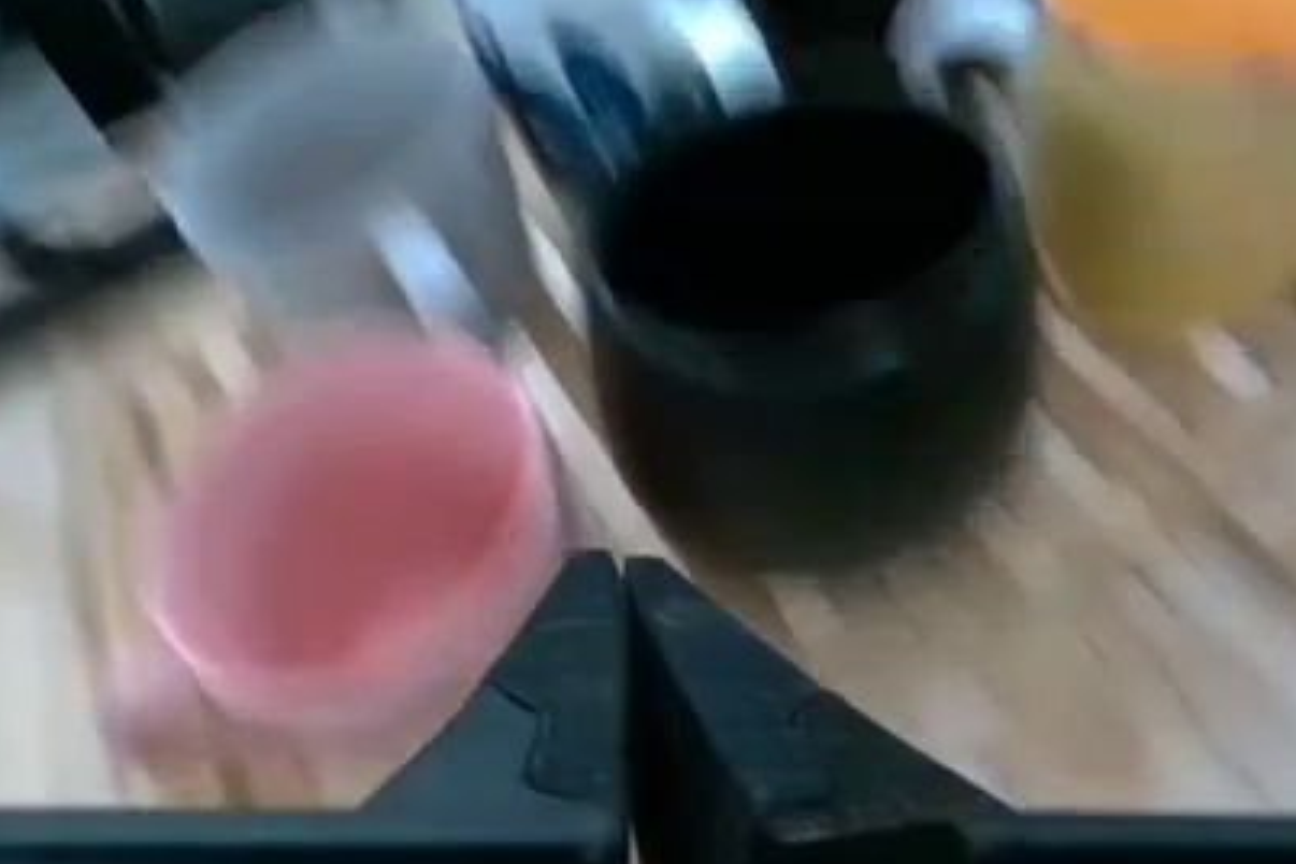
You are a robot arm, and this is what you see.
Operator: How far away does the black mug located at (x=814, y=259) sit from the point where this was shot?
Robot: 271mm
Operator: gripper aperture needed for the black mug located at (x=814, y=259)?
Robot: 90mm
